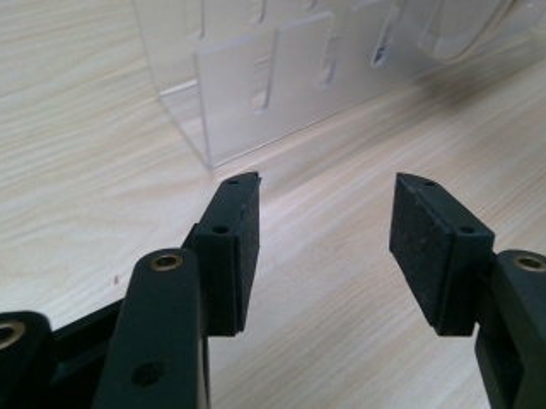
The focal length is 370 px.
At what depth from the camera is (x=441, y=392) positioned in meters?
0.136

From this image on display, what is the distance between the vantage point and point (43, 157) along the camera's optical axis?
0.631ft

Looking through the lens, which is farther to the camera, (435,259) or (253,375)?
(253,375)

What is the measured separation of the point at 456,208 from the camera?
0.083 m

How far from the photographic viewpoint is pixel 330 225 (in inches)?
6.99

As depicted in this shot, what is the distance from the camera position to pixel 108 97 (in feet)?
0.715

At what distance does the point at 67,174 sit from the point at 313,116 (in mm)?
129

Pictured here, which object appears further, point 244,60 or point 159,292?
point 244,60

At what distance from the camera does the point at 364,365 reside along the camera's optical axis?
141 millimetres

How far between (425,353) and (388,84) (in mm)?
159

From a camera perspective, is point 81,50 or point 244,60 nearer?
point 244,60

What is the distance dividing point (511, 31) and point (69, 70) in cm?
32.1

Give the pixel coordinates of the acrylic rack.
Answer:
[282,77]

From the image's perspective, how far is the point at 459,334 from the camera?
8.2 cm

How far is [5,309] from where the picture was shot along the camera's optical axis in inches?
5.93

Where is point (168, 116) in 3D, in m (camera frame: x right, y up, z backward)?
(-0.058, 0.049, -0.213)

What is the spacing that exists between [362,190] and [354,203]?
1.1 cm

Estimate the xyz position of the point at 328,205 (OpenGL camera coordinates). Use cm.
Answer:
(2.8, 0.0, -18.5)
